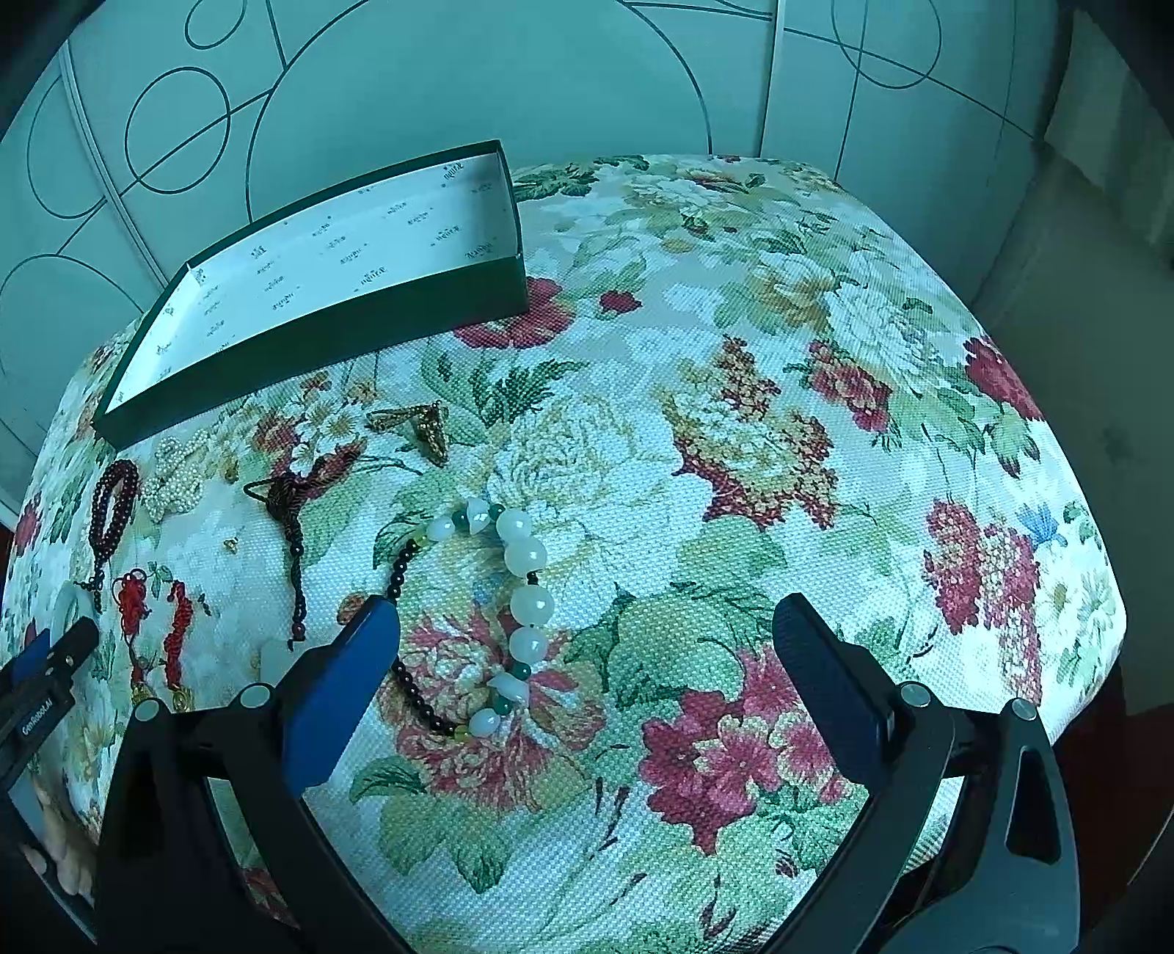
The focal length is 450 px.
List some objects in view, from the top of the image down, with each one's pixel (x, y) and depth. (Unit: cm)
- green box: [429, 245]; 26.1 cm
- gold brown hair clip: [428, 421]; 17.9 cm
- dark cord pendant: [285, 497]; 16.2 cm

